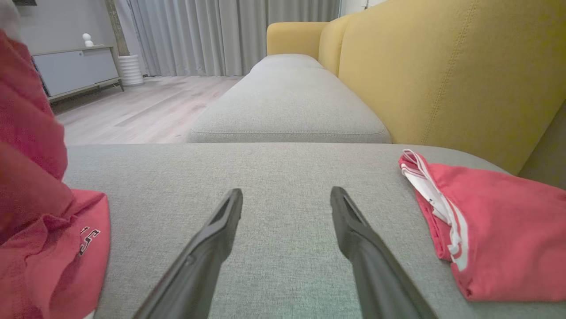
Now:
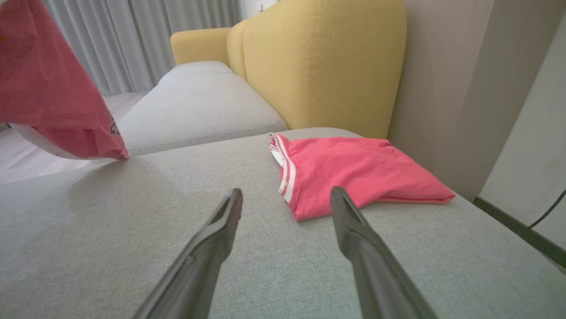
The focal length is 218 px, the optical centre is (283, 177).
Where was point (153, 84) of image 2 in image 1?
[242, 71]
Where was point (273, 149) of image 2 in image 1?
[409, 173]
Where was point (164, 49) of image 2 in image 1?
[258, 39]
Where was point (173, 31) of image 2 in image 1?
[270, 22]
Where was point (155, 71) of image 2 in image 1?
[247, 58]
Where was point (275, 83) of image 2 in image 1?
[383, 84]
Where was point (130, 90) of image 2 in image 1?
[221, 74]
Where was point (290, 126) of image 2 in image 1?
[393, 138]
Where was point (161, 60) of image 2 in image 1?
[254, 49]
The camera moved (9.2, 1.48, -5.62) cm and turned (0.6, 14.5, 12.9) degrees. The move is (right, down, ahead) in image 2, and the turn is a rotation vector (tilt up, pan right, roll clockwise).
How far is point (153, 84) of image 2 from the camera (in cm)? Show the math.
Match in image 1: (242, 71)
Lens distortion: small
Corrected for the turn = (242, 71) rotated by (-0.6, -14.5, -12.9) degrees = (156, 83)
Parallax in x = 156 - 153 = 3 px, too small to triangulate
Depth by eye ≈ 314.8 cm
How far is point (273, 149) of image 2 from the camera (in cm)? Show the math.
Match in image 1: (409, 173)
Lens distortion: small
Corrected for the turn = (409, 173) rotated by (-0.6, -14.5, -12.9) degrees = (341, 156)
Parallax in x = 341 - 273 = 68 px
Pixels from centre = 341 - 283 = 58 px
Depth = (focal length × move right - pixels from centre × move ahead) / parallax = (218 × 9.2 - 58 × (-5.62)) / 68 = (2005.6 - (-325.96)) / 68 = 2331.56 / 68 = 34.3 cm
